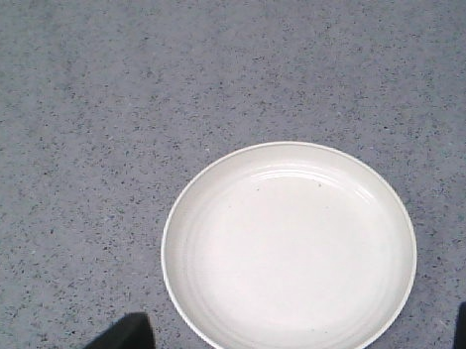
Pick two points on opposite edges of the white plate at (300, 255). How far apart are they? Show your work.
Real span ≈ 19.4 cm
Endpoints: (161, 255), (416, 255)
Apparent span = 416 - 161 = 255 px
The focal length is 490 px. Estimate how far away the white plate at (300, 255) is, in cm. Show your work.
Depth = focal length × real span / apparent span = 490 × 19.4 / 255 = 37.3 cm
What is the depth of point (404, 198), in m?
0.440
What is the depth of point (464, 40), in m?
0.559
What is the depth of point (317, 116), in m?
0.488
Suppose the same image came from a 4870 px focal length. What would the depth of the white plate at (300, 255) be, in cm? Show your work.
Depth = focal length × real span / apparent span = 4870 × 19.4 / 255 = 370.5 cm
